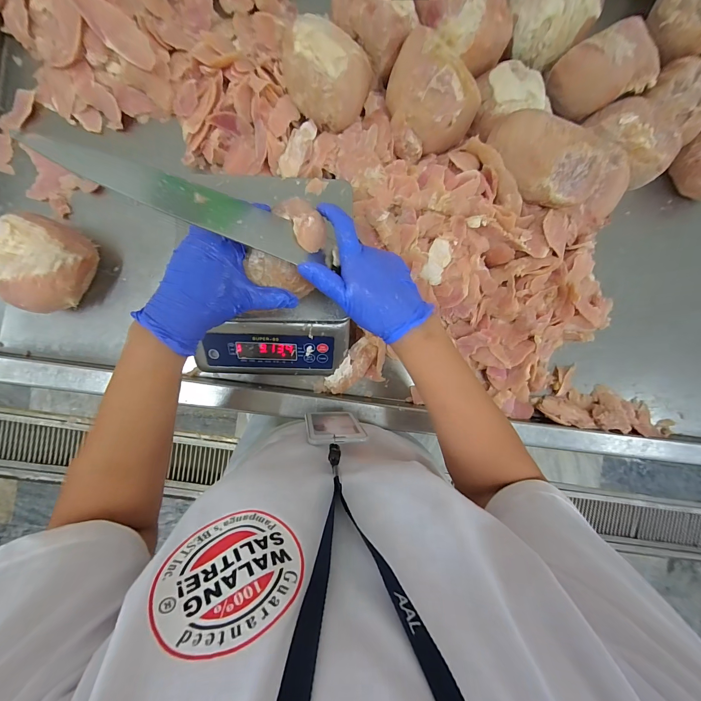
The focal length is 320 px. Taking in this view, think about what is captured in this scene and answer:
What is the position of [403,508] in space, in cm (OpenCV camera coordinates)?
(3.9, 11.7, 23.9)

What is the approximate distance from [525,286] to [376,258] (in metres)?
0.283

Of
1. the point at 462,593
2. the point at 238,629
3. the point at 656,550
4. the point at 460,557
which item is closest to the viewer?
the point at 238,629

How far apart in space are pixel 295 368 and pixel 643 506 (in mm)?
1835

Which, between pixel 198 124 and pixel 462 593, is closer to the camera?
pixel 462 593

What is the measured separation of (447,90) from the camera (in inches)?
17.01

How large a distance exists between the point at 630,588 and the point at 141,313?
0.433m

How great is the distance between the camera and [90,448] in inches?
11.16

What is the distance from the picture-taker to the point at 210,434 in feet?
4.362

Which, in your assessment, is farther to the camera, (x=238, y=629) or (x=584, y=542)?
(x=584, y=542)

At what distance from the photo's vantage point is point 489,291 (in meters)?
0.514

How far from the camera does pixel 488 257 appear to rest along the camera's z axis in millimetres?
505

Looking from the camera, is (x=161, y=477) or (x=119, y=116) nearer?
(x=161, y=477)

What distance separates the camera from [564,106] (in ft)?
1.768

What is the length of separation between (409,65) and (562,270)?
355mm

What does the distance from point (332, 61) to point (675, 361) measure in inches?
28.96

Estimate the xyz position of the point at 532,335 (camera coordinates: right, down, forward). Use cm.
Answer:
(28.0, -2.4, 50.3)

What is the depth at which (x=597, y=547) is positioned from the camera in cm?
25.5

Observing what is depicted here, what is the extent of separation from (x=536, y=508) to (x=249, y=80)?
0.630 meters

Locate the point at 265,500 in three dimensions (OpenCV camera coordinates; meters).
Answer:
(-0.062, 0.110, 0.237)

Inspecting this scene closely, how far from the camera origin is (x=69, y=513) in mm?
271

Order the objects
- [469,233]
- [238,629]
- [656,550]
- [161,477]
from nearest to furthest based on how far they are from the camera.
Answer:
[238,629] → [161,477] → [469,233] → [656,550]

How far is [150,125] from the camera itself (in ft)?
1.696
